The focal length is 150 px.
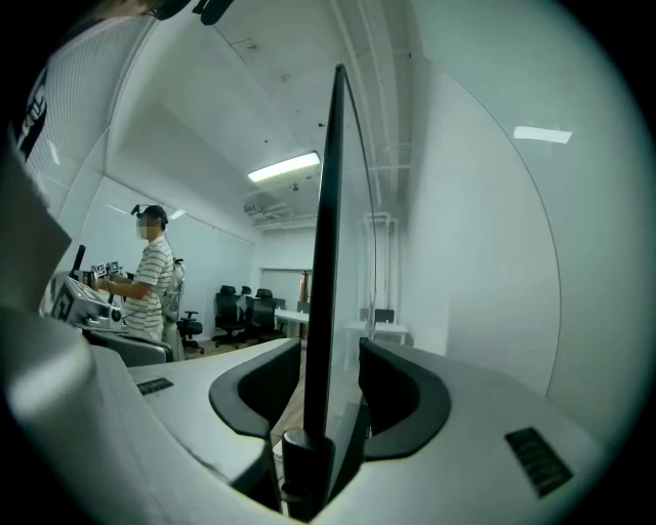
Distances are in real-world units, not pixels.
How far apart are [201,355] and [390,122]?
434.1cm

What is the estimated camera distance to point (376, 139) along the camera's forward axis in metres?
1.937

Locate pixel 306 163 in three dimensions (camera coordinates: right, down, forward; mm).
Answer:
(-282, -1295, 1849)

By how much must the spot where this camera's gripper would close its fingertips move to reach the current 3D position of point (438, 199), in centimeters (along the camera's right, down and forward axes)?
(105.9, -63.8, 112.9)

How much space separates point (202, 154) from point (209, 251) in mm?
2082

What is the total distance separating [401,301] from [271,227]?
3.462 metres

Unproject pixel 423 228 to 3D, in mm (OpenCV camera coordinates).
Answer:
(1244, -421, 1797)

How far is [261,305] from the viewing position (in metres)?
2.785

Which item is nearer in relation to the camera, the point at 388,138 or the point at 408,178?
the point at 388,138

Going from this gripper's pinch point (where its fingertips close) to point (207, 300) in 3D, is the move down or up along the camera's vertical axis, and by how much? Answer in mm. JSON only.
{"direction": "down", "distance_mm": 775}

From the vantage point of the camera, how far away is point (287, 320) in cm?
302.9

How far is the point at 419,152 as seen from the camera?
5.032 feet

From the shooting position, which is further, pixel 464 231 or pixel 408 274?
pixel 408 274

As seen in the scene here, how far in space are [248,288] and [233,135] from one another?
10.135 ft

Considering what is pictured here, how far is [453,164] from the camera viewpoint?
817 millimetres

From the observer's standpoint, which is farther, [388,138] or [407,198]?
[407,198]

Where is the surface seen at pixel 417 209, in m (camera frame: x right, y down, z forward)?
(1.344, -0.764, 2.065)

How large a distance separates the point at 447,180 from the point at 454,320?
3.544ft

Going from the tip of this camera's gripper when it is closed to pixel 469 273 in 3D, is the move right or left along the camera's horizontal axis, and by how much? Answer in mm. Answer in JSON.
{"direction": "right", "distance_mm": 880}

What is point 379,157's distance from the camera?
2.230 meters

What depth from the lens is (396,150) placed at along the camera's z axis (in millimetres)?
1932

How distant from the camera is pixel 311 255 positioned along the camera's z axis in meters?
3.567

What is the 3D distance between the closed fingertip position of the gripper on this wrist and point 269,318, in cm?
306.5

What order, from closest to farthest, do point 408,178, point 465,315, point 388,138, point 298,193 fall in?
1. point 465,315
2. point 388,138
3. point 408,178
4. point 298,193

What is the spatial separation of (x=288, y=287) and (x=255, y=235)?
1.728m

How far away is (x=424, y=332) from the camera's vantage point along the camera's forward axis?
154.4cm

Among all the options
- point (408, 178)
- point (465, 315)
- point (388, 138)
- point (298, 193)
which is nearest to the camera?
point (465, 315)
